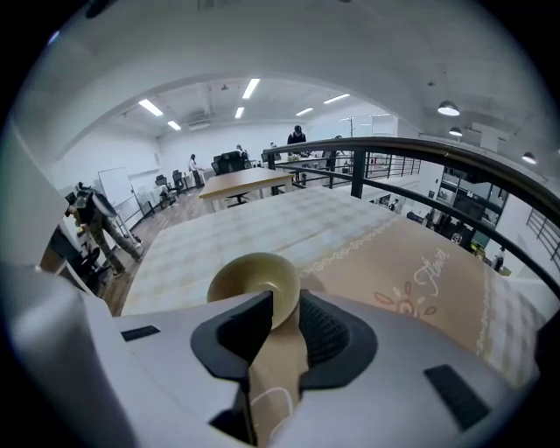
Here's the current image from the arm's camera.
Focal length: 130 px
Prompt: How much distance lies between the point at (381, 286) and the bowls @ (253, 283), point to point in m? Round it.
Response: 0.2 m.

Prompt: Give me the range from the camera to the bowls @ (253, 283). Give it in m. Round it.
Response: 0.2 m.

Prompt: How far away does the point at (381, 286) sit from the point where this was shot in m? Round it.
Response: 0.2 m.

